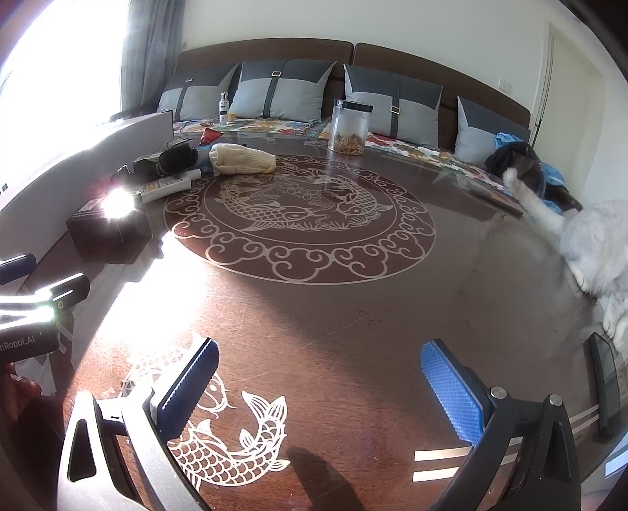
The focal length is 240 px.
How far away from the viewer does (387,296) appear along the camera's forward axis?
0.190 meters

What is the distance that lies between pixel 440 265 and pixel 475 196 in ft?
1.098

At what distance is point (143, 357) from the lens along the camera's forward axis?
0.122m

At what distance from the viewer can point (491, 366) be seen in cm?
14.5

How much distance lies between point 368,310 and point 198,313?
0.125 meters

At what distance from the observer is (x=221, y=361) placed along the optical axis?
0.133m

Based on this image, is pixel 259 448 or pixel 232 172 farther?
pixel 232 172

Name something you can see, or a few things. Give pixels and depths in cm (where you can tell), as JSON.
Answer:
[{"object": "black box", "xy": [108, 232]}, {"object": "cream knitted pouch", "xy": [241, 159], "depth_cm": 31.5}, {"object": "dark phone", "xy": [605, 385]}, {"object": "grey-white cat", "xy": [589, 240]}, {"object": "white tube", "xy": [167, 187], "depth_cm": 25.9}, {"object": "clear jar", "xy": [349, 126]}]

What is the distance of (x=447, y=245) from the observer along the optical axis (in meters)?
0.261

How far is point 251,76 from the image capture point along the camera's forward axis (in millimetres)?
1036

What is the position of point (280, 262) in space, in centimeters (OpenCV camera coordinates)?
(-3.2, -0.6, 20.5)

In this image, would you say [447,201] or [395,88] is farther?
[395,88]

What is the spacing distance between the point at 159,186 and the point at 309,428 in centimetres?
33.0

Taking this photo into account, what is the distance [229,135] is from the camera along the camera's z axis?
0.541 metres

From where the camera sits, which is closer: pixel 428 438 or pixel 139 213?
pixel 428 438

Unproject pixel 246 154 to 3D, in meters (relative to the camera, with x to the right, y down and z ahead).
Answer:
(-0.105, -0.169, 0.317)

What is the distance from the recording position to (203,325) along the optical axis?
0.491 feet

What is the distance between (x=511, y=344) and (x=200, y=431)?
25.0 cm
